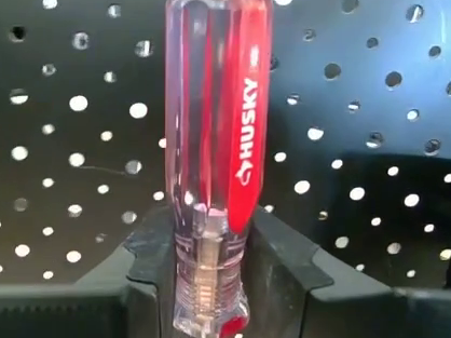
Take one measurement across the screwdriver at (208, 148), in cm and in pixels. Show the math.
Real span ~ 2.2 cm
Opposite edges: (167, 148), (265, 150)
Span in the image = sqrt((265 - 167)**2 + (150 - 148)**2) = 98 px
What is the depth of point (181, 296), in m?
0.089
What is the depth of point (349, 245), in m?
0.168
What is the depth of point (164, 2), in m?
0.137
